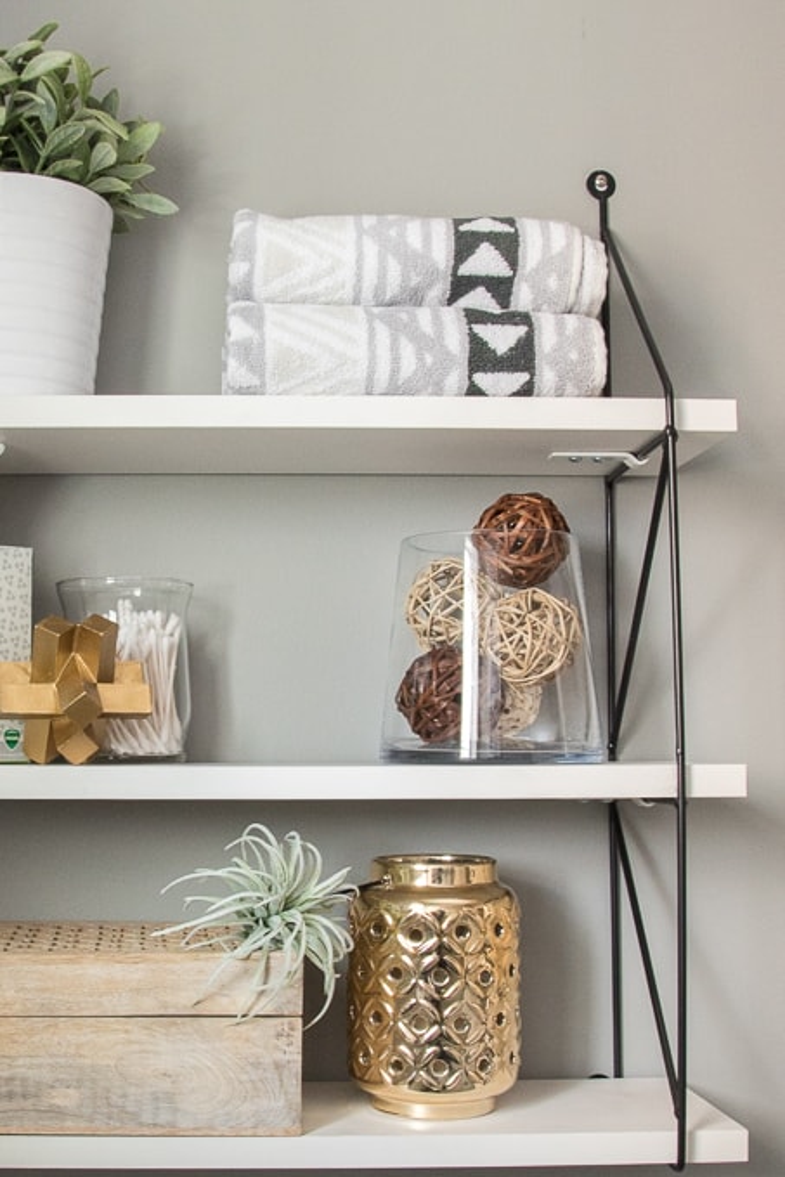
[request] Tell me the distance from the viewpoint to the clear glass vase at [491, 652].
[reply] ~111.5 cm
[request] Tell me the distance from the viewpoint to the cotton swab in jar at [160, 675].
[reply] ~116.1 cm
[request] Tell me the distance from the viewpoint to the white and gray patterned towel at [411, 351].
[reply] ~113.5 cm
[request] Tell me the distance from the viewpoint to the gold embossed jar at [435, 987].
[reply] ~109.6 cm
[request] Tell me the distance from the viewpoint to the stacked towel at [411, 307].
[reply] ~116.2 cm
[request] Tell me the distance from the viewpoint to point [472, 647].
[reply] ~111.6 cm
